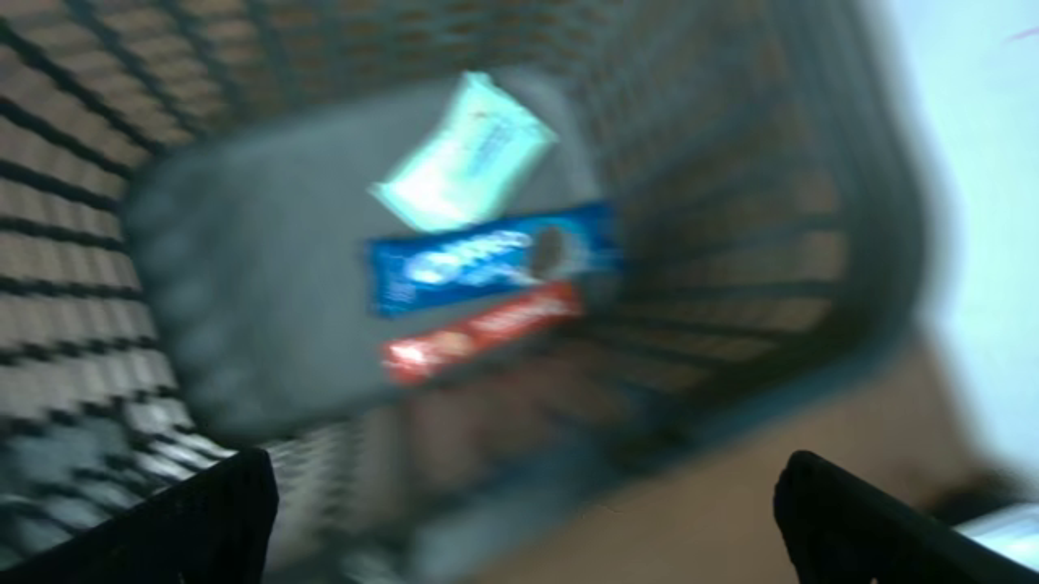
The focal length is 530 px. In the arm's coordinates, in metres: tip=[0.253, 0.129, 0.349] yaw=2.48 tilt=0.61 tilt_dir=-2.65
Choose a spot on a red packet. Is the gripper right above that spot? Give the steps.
Red packet: at (416, 356)
Going straight down, the gripper lands at: (405, 374)
Gap right in the image: about 0.008 m
Gap up in the image: about 0.014 m
Image right, in the arm's axes = (cos(yaw), sin(yaw)) = (cos(2.48), sin(2.48)) = (-0.789, 0.614)
Image up, in the arm's axes = (-sin(yaw), cos(yaw)) = (-0.614, -0.789)
Move = gap right * image right + gap up * image up = 0.008 * (-0.789, 0.614) + 0.014 * (-0.614, -0.789) = (-0.015, -0.006) m
Goal = tip + move = (0.253, 0.129) + (-0.015, -0.006) = (0.238, 0.123) m
Distance to move = sqrt((-0.015)^2 + (-0.006)^2) = 0.016 m
Lined up (within 0.02 m)? 0.016 < 0.02, so yes
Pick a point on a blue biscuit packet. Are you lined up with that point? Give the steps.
Blue biscuit packet: at (510, 253)
Going straight down, the gripper lands at: (405, 374)
Gap right in the image: about 0.076 m
Gap up in the image: about 0.095 m
Image right, in the arm's axes = (cos(yaw), sin(yaw)) = (cos(2.48), sin(2.48)) = (-0.789, 0.614)
Image up, in the arm's axes = (-sin(yaw), cos(yaw)) = (-0.614, -0.789)
Move = gap right * image right + gap up * image up = 0.076 * (-0.789, 0.614) + 0.095 * (-0.614, -0.789) = (-0.118, -0.028) m
Goal = tip + move = (0.253, 0.129) + (-0.118, -0.028) = (0.135, 0.101) m
Distance to move = sqrt((-0.118)^2 + (-0.028)^2) = 0.121 m
Lined up (within 0.02 m)? 0.121 >= 0.02, so no
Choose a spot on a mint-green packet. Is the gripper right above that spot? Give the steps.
Mint-green packet: at (445, 192)
Going straight down, the gripper lands at: (405, 374)
Gap right in the image: about 0.024 m
Gap up in the image: about 0.142 m
Image right, in the arm's axes = (cos(yaw), sin(yaw)) = (cos(2.48), sin(2.48)) = (-0.789, 0.614)
Image up, in the arm's axes = (-sin(yaw), cos(yaw)) = (-0.614, -0.789)
Move = gap right * image right + gap up * image up = 0.024 * (-0.789, 0.614) + 0.142 * (-0.614, -0.789) = (-0.106, -0.097) m
Goal = tip + move = (0.253, 0.129) + (-0.106, -0.097) = (0.147, 0.032) m
Distance to move = sqrt((-0.106)^2 + (-0.097)^2) = 0.144 m
Lined up (within 0.02 m)? 0.144 >= 0.02, so no
